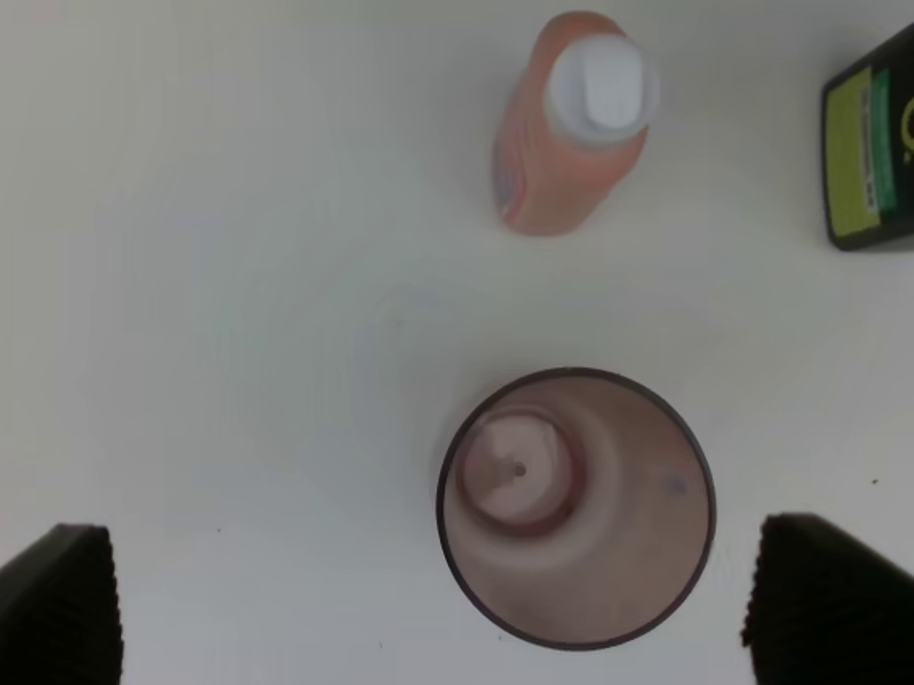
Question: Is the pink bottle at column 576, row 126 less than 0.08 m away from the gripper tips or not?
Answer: No.

